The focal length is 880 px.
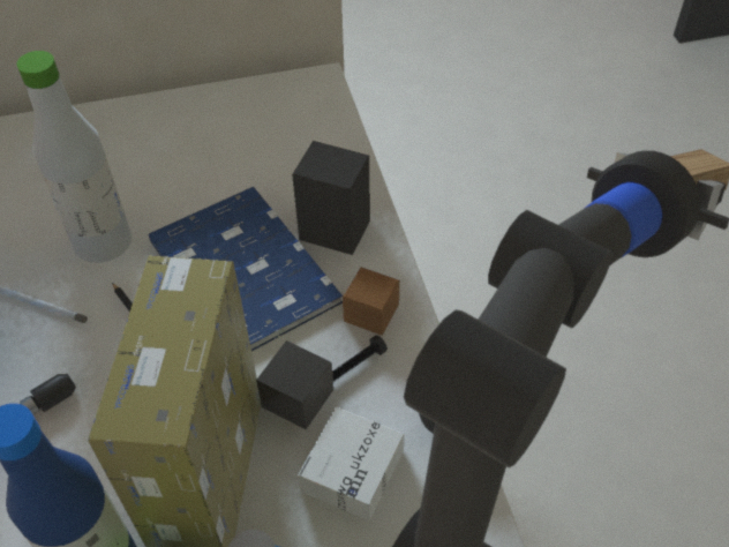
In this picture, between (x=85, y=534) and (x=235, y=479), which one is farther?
(x=235, y=479)

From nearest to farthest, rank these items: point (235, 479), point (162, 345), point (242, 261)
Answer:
point (162, 345), point (235, 479), point (242, 261)

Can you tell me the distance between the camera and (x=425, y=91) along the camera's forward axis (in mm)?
2304

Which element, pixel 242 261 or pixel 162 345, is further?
pixel 242 261

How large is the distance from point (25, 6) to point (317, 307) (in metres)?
0.47

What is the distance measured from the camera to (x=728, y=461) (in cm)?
162.8

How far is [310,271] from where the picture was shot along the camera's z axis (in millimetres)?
892

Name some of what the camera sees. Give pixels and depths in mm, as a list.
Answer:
- pen (40, 304): 877 mm
- book (260, 261): 901 mm
- cube (370, 300): 831 mm
- box (181, 406): 577 mm

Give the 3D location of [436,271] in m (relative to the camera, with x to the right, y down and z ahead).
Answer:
(0.159, -0.004, 1.924)

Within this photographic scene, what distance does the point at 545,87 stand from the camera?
2.31 meters

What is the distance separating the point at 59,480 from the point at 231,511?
16.7 cm

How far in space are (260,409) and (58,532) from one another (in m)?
0.24

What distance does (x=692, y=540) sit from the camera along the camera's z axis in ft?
5.03

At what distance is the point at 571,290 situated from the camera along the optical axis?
50.7 cm

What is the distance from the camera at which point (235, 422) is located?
704 millimetres

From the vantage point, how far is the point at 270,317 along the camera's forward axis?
0.86 metres

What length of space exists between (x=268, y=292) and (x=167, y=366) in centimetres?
28.5

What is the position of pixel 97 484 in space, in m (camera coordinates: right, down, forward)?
(-0.184, 0.145, 0.617)
